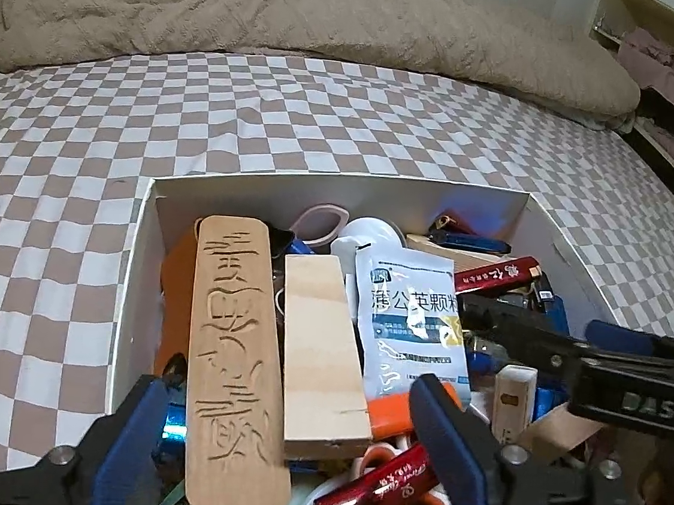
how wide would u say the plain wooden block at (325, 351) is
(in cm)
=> 3.2 cm
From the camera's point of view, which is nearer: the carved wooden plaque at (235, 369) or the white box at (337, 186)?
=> the carved wooden plaque
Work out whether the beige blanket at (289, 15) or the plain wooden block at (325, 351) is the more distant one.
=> the beige blanket
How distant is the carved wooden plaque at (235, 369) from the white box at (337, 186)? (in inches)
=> 5.6 in
